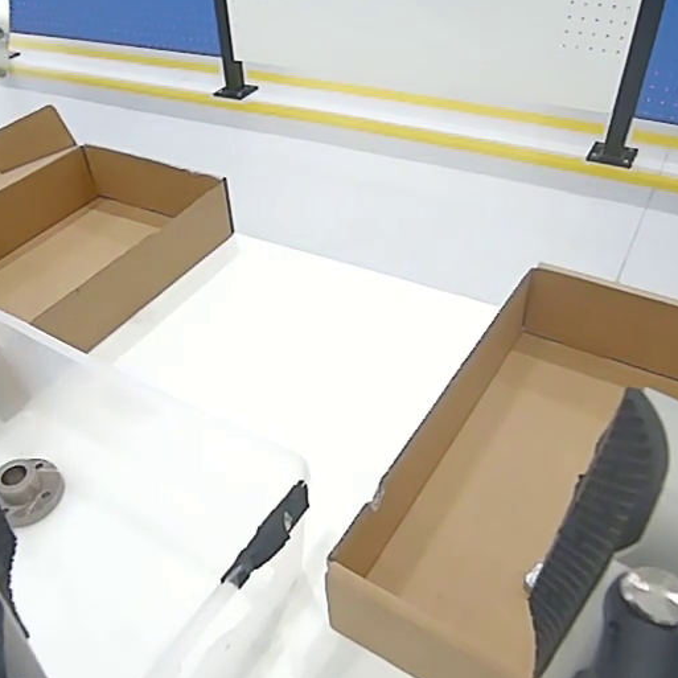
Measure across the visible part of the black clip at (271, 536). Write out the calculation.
Real size ≈ 6.0 cm
Opposite edges: (232, 583), (309, 491)
Apparent size = √((309 − 232)² + (583 − 491)²) = 120 px
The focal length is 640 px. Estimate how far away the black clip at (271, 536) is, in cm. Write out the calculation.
Depth = focal length × real size ÷ apparent size = 640 × 6.0 ÷ 120 = 32.0 cm
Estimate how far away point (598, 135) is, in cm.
192.6
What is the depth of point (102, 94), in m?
2.466
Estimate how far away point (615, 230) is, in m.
1.650
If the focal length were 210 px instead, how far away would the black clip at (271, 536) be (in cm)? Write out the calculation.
Depth = focal length × real size ÷ apparent size = 210 × 6.0 ÷ 120 = 10.5 cm
